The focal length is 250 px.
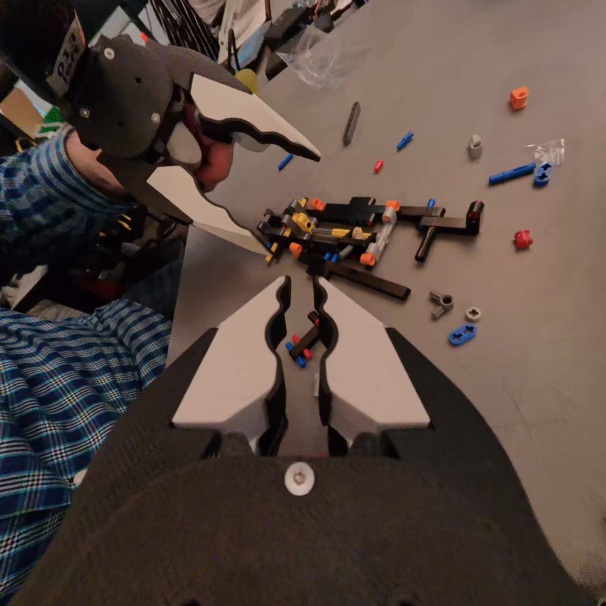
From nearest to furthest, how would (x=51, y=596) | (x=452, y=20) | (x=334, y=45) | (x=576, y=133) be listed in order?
1. (x=51, y=596)
2. (x=576, y=133)
3. (x=452, y=20)
4. (x=334, y=45)

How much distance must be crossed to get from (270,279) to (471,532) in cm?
22.5

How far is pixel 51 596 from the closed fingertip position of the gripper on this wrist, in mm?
134

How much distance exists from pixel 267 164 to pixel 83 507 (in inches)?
14.46

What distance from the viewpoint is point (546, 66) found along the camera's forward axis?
190 mm

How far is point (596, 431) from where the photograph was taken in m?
0.11

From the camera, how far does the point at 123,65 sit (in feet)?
0.54

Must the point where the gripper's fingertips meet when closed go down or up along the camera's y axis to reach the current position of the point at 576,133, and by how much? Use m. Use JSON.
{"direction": "up", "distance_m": 0.093}

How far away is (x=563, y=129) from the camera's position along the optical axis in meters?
0.17

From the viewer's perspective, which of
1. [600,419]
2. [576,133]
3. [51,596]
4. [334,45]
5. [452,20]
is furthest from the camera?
[334,45]

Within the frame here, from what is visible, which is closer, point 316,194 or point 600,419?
point 600,419

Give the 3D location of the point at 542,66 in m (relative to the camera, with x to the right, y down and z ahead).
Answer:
(0.181, -0.179, 0.192)

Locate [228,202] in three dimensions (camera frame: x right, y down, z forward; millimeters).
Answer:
(-102, -139, 351)

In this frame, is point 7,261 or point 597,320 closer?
point 597,320

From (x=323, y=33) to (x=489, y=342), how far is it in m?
0.40

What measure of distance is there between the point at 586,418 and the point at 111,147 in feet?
1.00

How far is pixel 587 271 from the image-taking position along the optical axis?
0.13 metres

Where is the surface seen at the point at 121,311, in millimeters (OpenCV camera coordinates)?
(-241, 11, 339)

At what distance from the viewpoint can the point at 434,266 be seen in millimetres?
174

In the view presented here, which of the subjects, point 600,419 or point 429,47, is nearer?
point 600,419

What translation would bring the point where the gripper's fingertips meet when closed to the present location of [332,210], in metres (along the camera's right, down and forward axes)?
(0.026, -0.068, 0.074)

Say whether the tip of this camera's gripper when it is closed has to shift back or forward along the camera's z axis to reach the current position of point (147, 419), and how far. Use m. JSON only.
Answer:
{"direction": "back", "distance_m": 0.089}

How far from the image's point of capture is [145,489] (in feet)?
0.16

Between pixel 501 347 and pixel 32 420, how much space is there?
1.015 ft

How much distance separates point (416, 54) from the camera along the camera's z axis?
273 mm

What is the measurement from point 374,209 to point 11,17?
0.658 feet

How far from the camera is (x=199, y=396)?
6.9cm
